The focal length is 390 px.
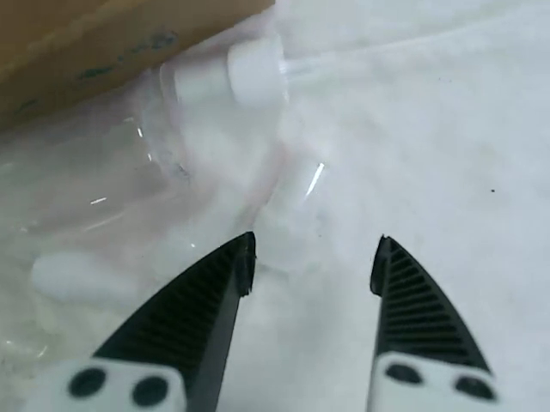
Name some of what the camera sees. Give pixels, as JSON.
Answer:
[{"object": "cardboard box", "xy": [95, 47]}]

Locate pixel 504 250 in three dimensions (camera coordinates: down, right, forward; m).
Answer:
(0.018, 0.090, 0.158)

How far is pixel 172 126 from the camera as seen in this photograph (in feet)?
0.52

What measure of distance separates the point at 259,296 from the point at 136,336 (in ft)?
0.28

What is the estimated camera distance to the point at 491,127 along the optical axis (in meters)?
0.15

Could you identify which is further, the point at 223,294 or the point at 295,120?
the point at 295,120

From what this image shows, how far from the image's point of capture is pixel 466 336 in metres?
0.09

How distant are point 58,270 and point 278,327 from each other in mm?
95

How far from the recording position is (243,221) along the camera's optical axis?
0.518ft

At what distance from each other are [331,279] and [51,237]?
123mm

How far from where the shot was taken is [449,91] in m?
0.15

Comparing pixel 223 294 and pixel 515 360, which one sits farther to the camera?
pixel 515 360

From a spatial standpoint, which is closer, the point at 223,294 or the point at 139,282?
the point at 223,294

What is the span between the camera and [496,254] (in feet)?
0.52

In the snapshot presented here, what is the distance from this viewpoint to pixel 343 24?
14.8 cm

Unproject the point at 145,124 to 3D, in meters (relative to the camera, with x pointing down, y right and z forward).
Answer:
(-0.034, -0.056, 0.158)

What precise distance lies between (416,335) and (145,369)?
58 mm

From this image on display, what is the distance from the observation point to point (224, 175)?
0.16 meters
